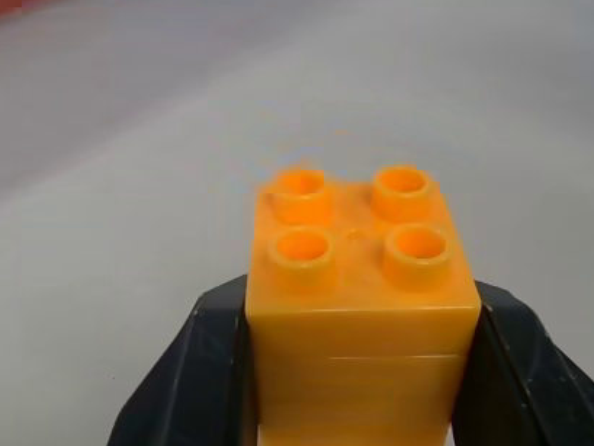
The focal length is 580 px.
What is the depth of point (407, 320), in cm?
7.6
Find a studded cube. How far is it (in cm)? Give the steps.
Location: (362, 310)
Opposite edges: (247, 314), (478, 314)
Size in pixels = 478 - 247 = 231 px
True size ≈ 3.0 cm
Distance = focal length * true size / size in pixels = 580 * 3.0 / 231 = 7.5 cm
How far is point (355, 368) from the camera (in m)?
0.08
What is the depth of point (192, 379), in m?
0.07
